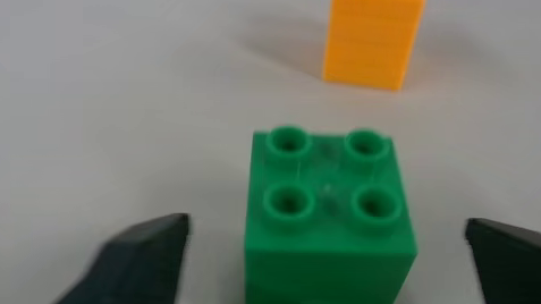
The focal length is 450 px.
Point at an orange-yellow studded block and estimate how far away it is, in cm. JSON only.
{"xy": [373, 16], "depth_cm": 16.5}
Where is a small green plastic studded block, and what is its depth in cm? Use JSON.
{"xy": [330, 234], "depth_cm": 8.7}
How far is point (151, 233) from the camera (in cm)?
8.0
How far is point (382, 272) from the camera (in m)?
0.090
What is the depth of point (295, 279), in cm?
9.2
